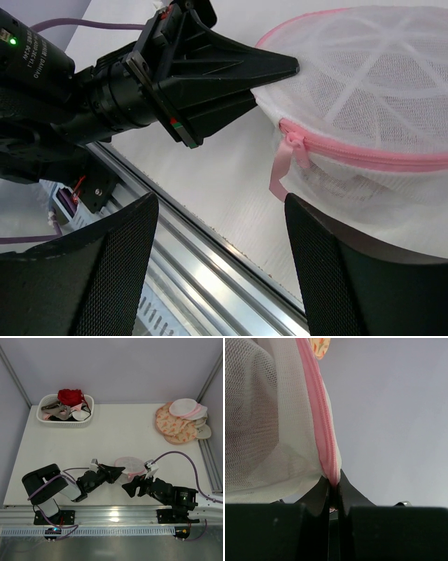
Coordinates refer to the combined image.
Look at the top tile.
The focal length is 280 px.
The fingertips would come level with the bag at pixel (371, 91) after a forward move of 4.3 centimeters.
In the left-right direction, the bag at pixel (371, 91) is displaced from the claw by 8.1 centimeters to the right.
